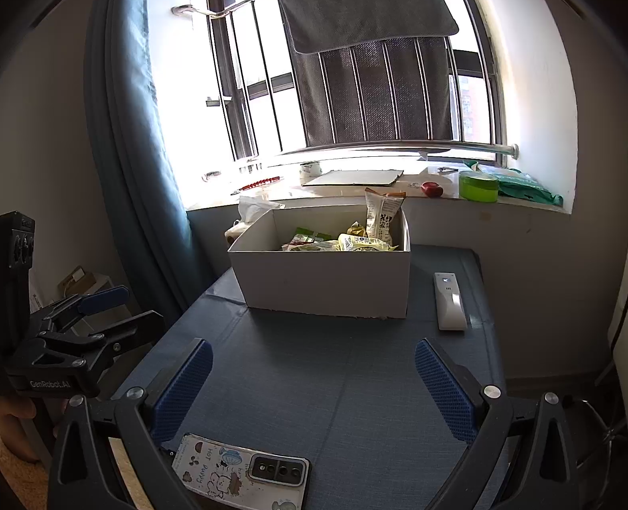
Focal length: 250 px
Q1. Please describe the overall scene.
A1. A table with a dark covering stands before a bright, barred window, with a blue-grey curtain on the left and assorted items along the sill. On the table are an open box containing packets, a white handheld device and a phone in a decorated case. Black gripper jaws with blue textured pads extend into the foreground, and part of another black device and a person's hand are visible at the left edge.

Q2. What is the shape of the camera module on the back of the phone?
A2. A rounded rectangle.

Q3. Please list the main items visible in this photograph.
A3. Table, box of packets, phone, white handheld device, curtain, window, gripper.

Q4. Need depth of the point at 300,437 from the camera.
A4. Maybe 0.219 meters.

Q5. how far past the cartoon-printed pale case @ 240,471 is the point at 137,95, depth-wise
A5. The point at 137,95 is farther by 0.299 meters.

